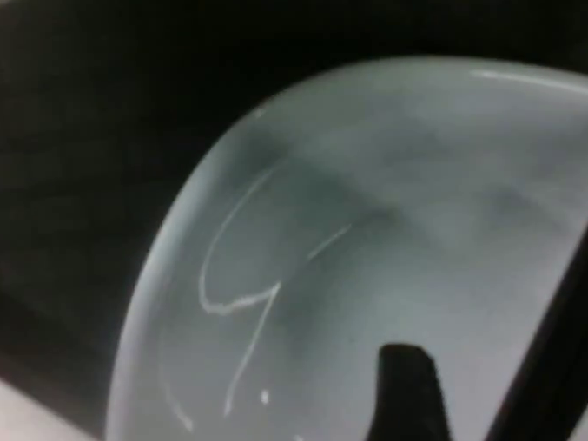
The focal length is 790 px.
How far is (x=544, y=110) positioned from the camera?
0.131m

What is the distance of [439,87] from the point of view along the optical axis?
0.431ft

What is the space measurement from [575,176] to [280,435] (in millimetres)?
81

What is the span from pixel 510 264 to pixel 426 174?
0.025 meters

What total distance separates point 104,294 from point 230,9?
0.218 ft

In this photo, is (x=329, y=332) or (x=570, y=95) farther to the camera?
(x=329, y=332)

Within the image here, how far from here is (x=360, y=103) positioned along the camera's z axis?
0.135m

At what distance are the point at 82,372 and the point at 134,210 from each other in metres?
0.041

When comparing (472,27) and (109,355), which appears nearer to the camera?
(472,27)

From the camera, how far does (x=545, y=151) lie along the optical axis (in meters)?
0.138

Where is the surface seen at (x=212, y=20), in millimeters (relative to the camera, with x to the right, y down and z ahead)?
(-15, -37, 146)

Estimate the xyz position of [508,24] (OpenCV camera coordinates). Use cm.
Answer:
(3.8, -3.5, 14.0)

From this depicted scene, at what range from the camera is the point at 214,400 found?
16.4 cm

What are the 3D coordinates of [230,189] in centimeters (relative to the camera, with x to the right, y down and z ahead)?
(-1.2, -0.6, 14.4)

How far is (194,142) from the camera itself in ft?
0.509

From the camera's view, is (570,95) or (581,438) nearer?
(570,95)

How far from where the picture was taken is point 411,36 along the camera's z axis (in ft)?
0.468

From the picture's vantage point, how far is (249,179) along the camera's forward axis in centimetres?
14.4

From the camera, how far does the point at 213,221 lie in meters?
0.147

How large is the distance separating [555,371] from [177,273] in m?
0.072
